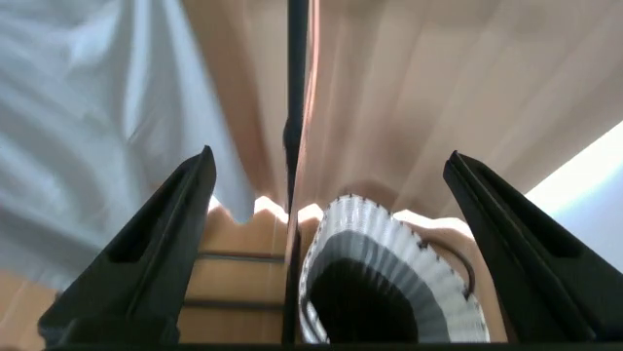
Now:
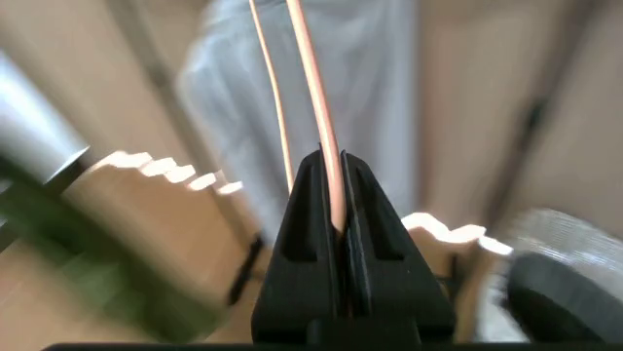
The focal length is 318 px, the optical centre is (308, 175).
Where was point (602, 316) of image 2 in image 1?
[401, 275]
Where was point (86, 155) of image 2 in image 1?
out of view
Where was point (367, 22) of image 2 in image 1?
[89, 22]
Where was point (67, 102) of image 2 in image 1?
out of view
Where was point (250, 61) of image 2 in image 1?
out of view
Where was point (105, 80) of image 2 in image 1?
out of view
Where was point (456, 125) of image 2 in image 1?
[274, 114]
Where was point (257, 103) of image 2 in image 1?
out of view
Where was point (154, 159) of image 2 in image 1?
out of view
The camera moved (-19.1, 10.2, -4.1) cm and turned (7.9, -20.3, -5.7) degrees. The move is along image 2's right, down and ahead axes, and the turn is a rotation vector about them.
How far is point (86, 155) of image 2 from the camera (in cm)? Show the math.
Match in image 1: out of view, so can't triangulate
Estimated depth ≈ 179.6 cm
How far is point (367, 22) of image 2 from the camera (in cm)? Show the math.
Match in image 1: (89, 22)
Lens distortion: small
Corrected for the turn = (89, 22) rotated by (-7.9, 20.3, 5.7) degrees = (244, 78)
Shift in x = 244 − 367 = -123 px
Pixels from centre = 244 − 308 = -64 px
Depth = (focal length × move right − pixels from centre × move ahead) / shift = (318 × (-19.1) − (-64) × (-4.1)) / (-123) = (-6073.8 − 262.4) / (-123) = -6336.2 / (-123) = 51.5 cm
